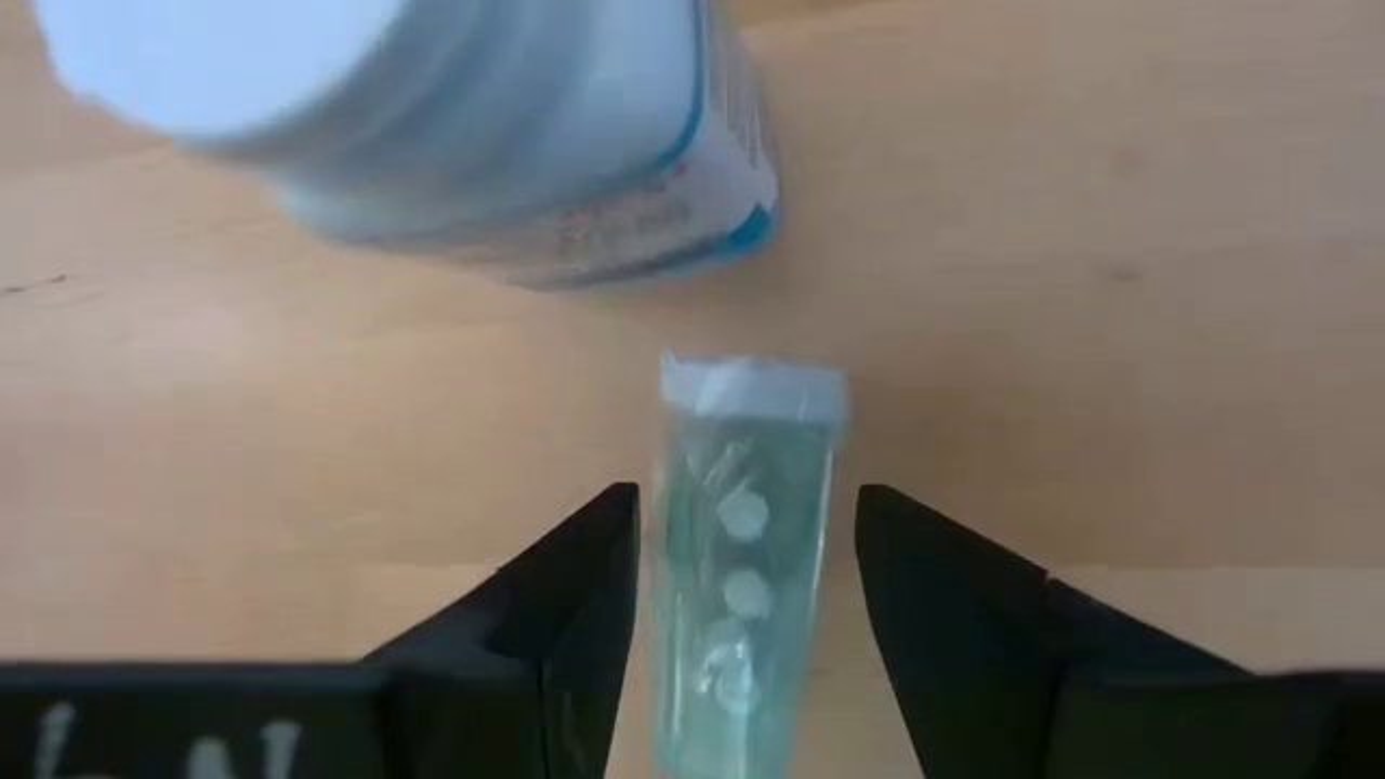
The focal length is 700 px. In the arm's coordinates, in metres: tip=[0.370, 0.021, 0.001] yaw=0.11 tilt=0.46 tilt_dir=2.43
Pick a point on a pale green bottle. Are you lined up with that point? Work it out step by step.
Pale green bottle: pixel (743, 539)
Spot straight below the gripper: (758, 501)
Offset right in the picture: about -0.002 m
Offset up in the picture: about -0.006 m
Picture right, in the arm's axes = (cos(yaw), sin(yaw)) = (cos(0.11), sin(0.11)) = (0.994, 0.110)
Picture up, in the arm's axes = (-sin(yaw), cos(yaw)) = (-0.110, 0.994)
Move = offset right * picture right + offset up * picture up = -0.002 * (0.994, 0.110) + (-0.006) * (-0.110, 0.994) = (-0.001, -0.006) m
Target = tip + move = (0.370, 0.021) + (-0.001, -0.006) = (0.369, 0.015) m
Length of the move = sqrt((-0.001)^2 + (-0.006)^2) = 0.006 m
Lined up (within 0.02 m)? 0.006 < 0.02, so yes
